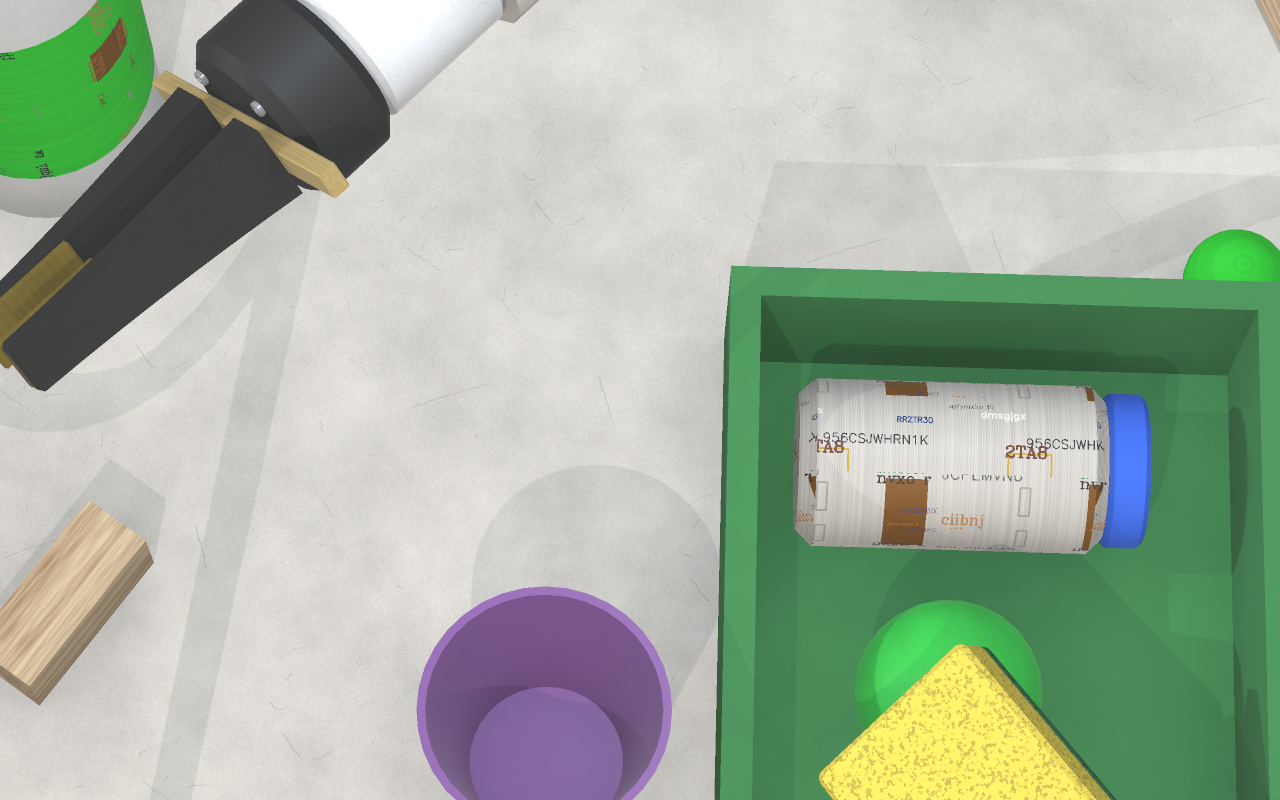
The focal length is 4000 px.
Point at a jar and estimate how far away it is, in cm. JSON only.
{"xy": [970, 466], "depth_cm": 142.5}
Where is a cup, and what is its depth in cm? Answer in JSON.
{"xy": [544, 701], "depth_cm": 145.6}
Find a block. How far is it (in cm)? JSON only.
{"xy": [68, 600], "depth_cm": 144.1}
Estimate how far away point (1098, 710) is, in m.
1.459
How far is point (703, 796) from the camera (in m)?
1.450
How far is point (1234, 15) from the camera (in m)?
1.551
